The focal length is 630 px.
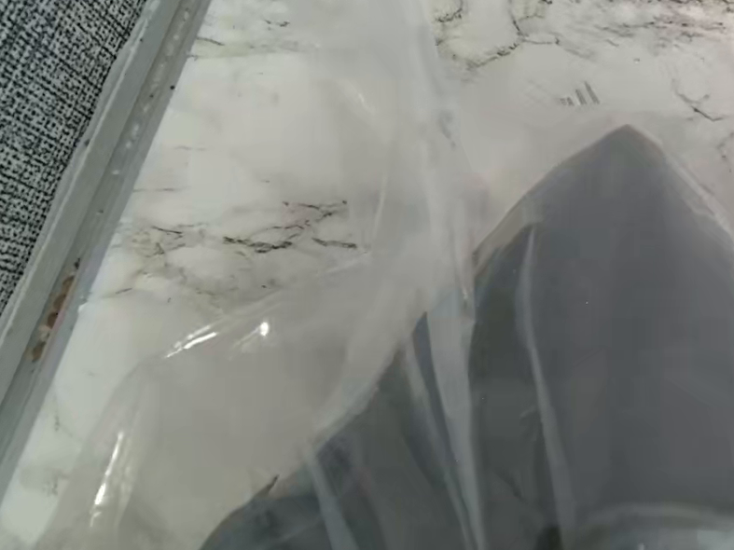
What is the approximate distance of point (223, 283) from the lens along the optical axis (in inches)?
12.61

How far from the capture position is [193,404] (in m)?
0.31

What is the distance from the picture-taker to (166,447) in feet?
1.03

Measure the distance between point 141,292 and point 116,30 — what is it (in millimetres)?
151

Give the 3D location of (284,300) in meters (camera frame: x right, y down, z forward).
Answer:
(-0.033, 0.010, 0.314)

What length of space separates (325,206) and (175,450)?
4.50 inches

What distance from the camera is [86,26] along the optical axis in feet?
1.22

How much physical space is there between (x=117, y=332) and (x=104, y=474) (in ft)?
0.18

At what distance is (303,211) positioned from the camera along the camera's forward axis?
1.048 ft

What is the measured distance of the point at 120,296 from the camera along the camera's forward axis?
1.073 ft

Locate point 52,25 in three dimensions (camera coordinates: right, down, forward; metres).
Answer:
(-0.142, -0.115, 0.352)

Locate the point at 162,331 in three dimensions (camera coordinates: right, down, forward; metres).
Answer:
(-0.083, 0.021, 0.322)

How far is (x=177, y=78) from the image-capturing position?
342 mm

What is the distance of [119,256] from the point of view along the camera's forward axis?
33.0 cm

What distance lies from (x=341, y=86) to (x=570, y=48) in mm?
120

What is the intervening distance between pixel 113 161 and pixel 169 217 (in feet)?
0.19

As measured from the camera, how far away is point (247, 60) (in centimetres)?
33.6

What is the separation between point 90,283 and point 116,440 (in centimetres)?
6.5
